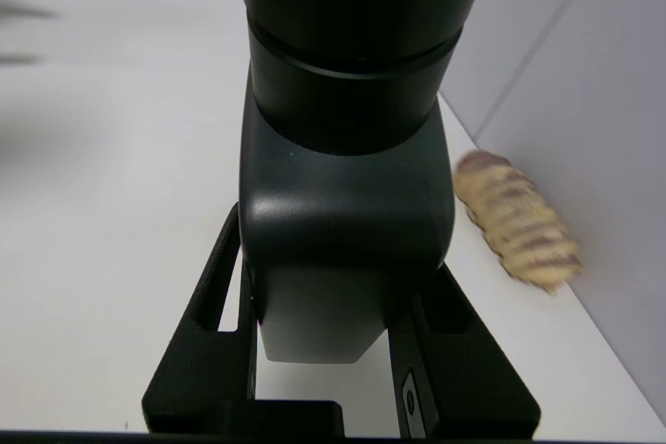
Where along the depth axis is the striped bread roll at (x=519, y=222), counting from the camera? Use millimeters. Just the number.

375

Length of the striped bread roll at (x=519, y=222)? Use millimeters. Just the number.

162

